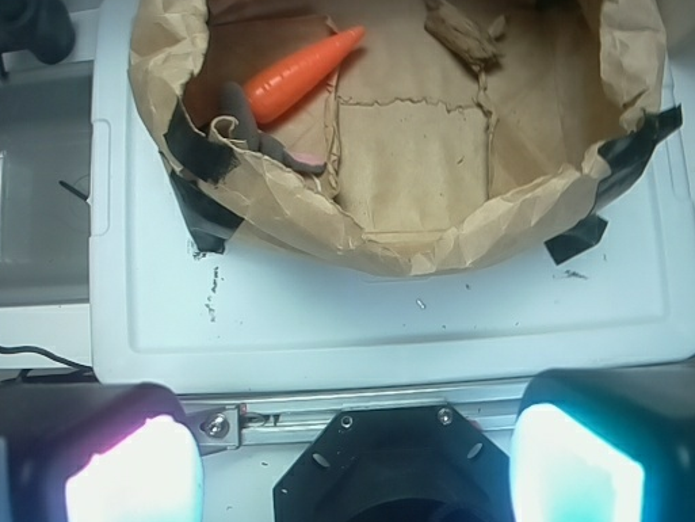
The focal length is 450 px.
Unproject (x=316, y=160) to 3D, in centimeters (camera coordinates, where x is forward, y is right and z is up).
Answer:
(29.9, -2.1, 6.7)

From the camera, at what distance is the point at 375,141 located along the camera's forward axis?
0.999 feet

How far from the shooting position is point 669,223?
31.1 cm

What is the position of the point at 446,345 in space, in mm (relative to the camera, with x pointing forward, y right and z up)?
(302, 66, -57)

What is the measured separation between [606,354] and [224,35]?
0.350 metres

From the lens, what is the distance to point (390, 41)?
0.313 m

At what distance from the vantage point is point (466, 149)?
306 millimetres

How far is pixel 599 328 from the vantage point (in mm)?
304

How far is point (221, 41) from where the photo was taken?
314 millimetres

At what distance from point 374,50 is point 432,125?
0.224 feet

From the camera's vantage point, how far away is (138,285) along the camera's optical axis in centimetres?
31.4

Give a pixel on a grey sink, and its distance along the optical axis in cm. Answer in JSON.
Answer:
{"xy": [2, 179], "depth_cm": 35.2}

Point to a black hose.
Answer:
[2, 10]

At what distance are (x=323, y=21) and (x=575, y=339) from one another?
0.940 ft

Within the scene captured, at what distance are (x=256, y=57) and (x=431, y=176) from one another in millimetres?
151

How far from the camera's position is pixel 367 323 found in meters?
0.304
